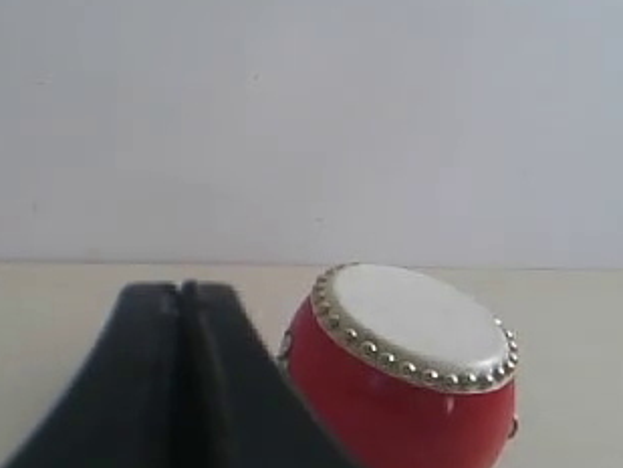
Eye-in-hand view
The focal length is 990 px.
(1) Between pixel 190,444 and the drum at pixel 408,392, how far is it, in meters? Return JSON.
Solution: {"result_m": 0.489}
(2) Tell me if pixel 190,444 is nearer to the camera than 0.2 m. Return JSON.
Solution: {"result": true}
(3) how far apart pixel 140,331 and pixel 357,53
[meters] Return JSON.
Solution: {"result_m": 0.690}
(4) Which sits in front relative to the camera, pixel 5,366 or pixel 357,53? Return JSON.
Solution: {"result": "pixel 5,366"}
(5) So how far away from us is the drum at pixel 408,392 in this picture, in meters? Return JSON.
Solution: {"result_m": 0.580}
